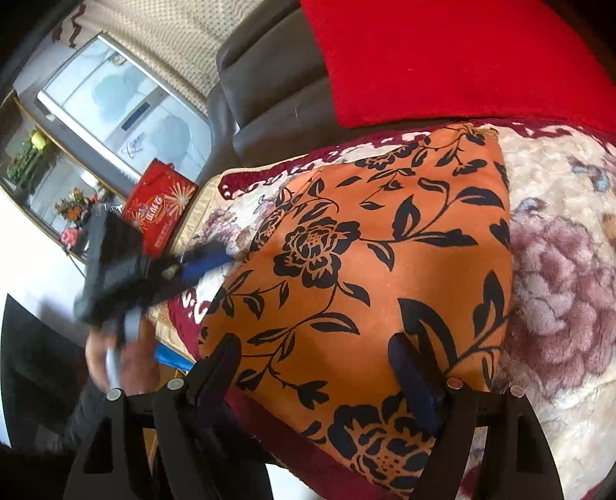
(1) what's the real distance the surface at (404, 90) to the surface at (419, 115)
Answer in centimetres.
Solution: around 4.6 centimetres
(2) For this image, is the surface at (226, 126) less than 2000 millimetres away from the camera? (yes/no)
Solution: yes
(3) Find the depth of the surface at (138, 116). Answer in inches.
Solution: around 30.0 inches
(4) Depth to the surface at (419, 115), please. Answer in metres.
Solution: around 0.287 metres
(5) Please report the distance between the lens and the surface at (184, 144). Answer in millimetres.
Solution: around 928 millimetres
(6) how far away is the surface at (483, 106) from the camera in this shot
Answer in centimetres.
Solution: around 21.0 centimetres
